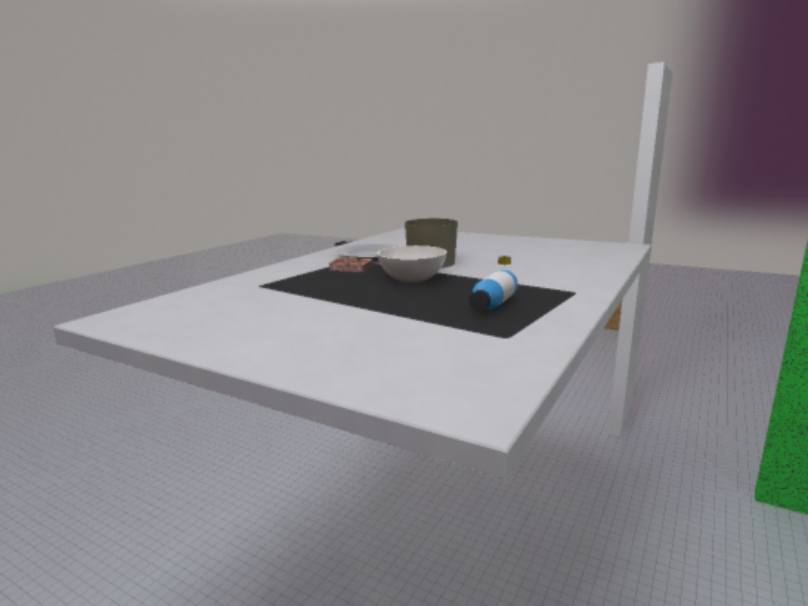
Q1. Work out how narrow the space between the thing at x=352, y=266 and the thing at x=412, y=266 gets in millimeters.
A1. About 61 mm.

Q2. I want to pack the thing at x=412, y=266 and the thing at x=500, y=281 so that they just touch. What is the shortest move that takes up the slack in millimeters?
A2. About 118 mm.

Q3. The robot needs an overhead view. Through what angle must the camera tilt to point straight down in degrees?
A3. About 73 deg.

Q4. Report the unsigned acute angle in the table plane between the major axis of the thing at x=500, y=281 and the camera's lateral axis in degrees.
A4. About 61 deg.

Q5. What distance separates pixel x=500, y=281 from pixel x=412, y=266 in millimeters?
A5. About 189 mm.

